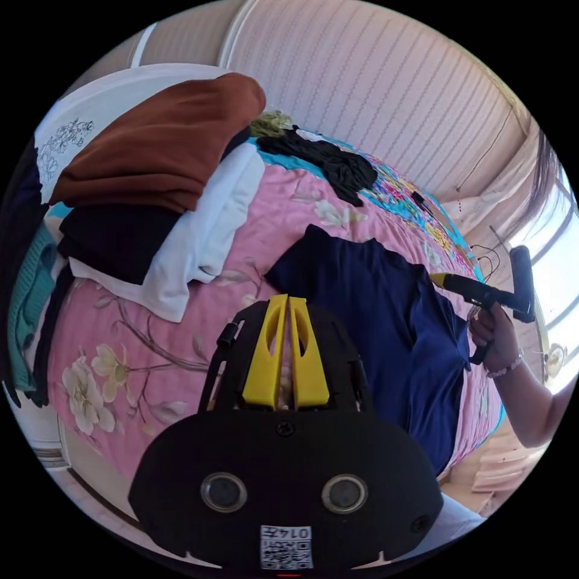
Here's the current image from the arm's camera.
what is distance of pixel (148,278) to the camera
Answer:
17.6 cm
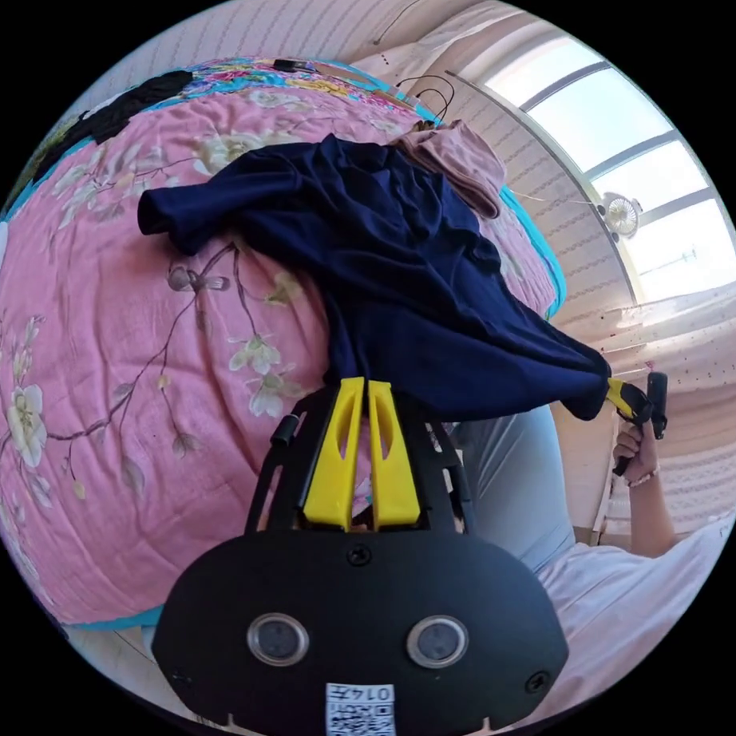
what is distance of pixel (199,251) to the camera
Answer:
16.5 cm
